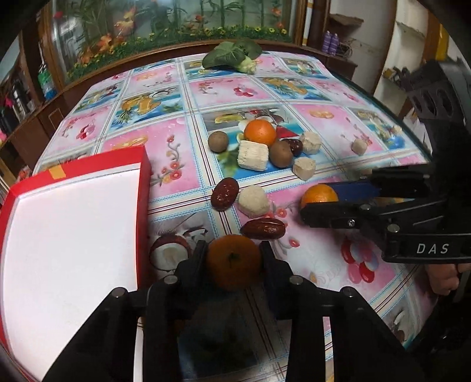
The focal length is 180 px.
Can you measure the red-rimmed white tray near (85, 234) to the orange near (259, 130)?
Roughly 190 millimetres.

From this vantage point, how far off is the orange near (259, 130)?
The orange near (259, 130) sits about 167 millimetres away.

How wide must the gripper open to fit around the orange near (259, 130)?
Around 31 millimetres across.

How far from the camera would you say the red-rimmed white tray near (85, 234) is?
120 millimetres.

